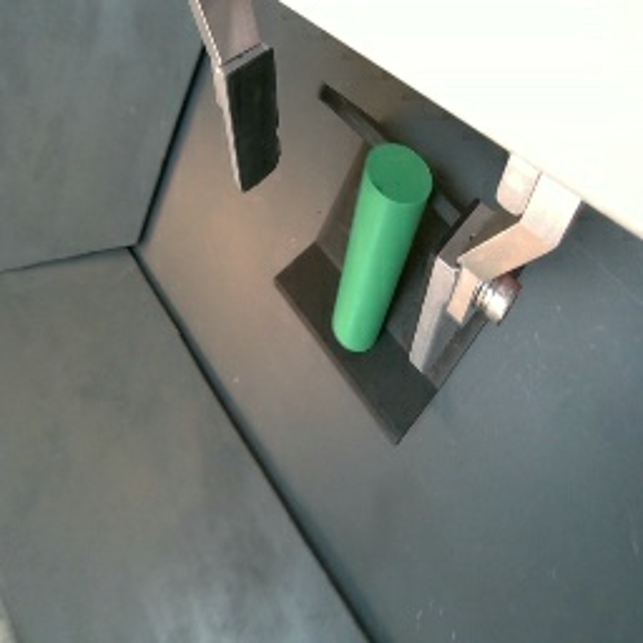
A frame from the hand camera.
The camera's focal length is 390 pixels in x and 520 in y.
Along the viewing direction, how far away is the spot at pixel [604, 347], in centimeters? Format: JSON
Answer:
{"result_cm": 21.3}
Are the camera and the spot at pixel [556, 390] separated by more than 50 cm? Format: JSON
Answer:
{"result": false}
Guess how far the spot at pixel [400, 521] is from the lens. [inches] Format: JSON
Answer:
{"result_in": 11.2}
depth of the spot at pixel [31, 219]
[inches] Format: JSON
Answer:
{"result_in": 15.4}
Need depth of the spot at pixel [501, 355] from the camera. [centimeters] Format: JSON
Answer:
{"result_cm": 24.0}
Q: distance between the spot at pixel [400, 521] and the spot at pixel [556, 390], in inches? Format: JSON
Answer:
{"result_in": 4.9}
